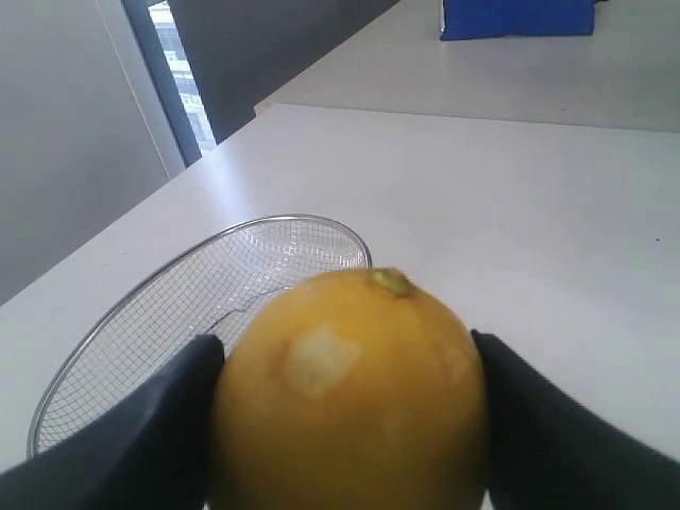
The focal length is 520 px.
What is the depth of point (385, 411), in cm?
8.3
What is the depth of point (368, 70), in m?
1.002
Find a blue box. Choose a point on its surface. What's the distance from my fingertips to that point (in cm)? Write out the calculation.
Where the fingertips would meet: pixel (346, 371), depth ≈ 12.0 cm
Blue box: pixel (515, 16), depth ≈ 95.5 cm
Ahead = object depth - fingertip depth = 95.5 - 12.0 = 83.5 cm
Right of the fingertips ≈ 31.8 cm
Down from the fingertips ≈ -42.1 cm
Distance = sqrt(ahead^2 + right^2 + down^2) = sqrt(83.5^2 + 31.8^2 + (-42.1)^2) = 98.8 cm
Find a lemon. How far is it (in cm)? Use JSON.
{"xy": [351, 393], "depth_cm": 8.4}
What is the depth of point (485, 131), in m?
0.720
